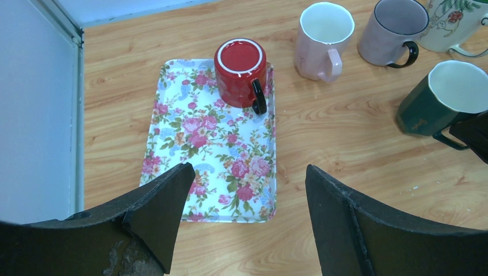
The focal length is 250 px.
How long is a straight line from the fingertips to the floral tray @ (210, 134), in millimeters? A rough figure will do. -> The floral tray is located 288 mm from the end effector's fingertips.
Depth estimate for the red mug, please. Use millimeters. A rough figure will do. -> The red mug is at a depth of 383 mm.
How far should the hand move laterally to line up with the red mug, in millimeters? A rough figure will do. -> In the left-right direction, the red mug is displaced from the claw by 13 mm to the left.
